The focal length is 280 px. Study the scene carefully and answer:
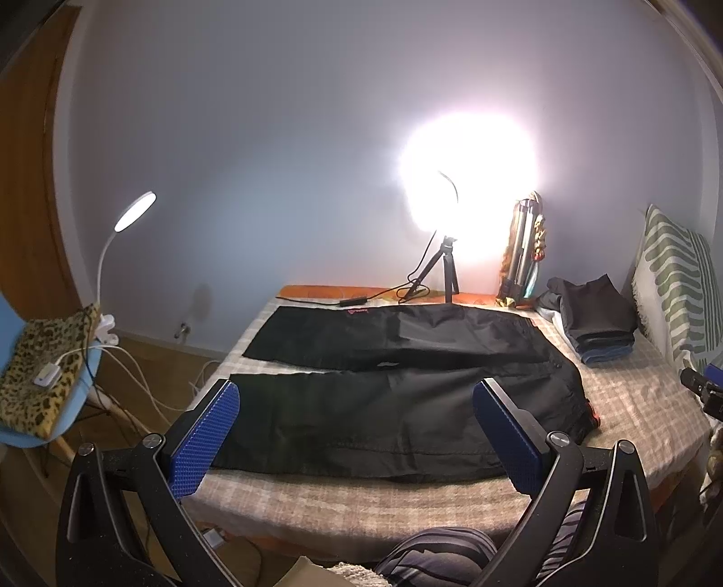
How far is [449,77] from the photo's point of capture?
0.497 metres

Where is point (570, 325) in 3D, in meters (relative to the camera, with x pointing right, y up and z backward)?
(0.499, -0.061, -0.496)

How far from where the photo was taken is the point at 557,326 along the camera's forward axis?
568 millimetres

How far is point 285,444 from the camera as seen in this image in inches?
13.34

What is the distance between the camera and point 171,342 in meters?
1.070

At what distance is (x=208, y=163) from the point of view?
683mm

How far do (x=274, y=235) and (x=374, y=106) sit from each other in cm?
45.4

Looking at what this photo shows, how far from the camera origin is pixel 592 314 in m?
0.510

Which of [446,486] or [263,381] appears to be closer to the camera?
[446,486]

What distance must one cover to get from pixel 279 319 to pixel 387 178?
44.1cm

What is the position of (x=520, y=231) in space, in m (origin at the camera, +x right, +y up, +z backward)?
(0.441, 0.179, -0.631)

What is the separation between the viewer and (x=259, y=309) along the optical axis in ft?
2.964

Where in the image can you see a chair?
[40,361]

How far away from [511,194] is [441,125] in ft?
0.846

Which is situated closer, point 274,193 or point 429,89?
point 429,89

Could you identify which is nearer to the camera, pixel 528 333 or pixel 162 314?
pixel 528 333

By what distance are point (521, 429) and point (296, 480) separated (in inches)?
12.57

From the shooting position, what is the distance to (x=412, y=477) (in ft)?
0.976
